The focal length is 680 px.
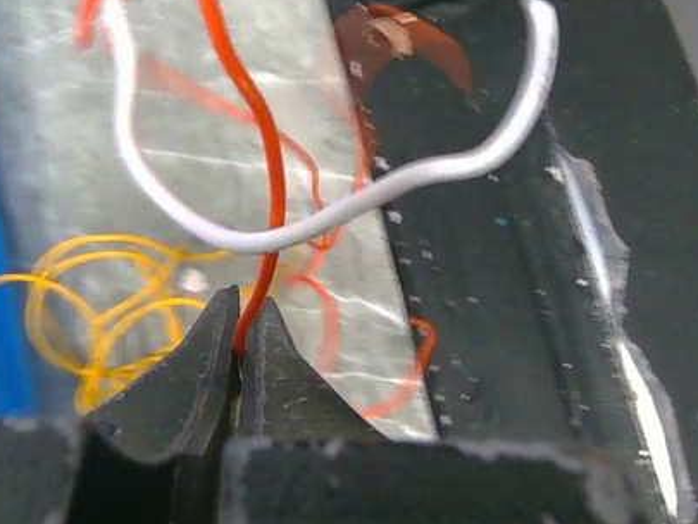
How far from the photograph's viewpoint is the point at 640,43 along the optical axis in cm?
24.8

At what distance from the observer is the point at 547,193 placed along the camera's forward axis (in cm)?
24.3

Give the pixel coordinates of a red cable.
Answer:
[254,123]

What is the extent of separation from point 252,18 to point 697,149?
16.9 cm

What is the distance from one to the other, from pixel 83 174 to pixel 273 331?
0.172 metres

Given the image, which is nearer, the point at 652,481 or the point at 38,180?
the point at 652,481

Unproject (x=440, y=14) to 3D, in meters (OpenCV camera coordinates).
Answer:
(0.034, -0.093, 0.254)

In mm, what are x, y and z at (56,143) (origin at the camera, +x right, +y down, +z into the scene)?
(-118, -47, 259)

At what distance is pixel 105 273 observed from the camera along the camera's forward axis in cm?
25.0

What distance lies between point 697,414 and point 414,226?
0.108 m

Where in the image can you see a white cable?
(243,240)

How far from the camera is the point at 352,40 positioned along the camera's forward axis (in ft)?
0.841

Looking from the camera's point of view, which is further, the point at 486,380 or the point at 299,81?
the point at 299,81

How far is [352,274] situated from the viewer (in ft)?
0.804

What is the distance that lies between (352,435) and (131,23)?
9.39 inches

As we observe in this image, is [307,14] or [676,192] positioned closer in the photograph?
[676,192]

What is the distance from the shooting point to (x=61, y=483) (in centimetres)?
3.3

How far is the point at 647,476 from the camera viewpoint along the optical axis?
0.746ft

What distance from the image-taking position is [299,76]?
0.257 metres
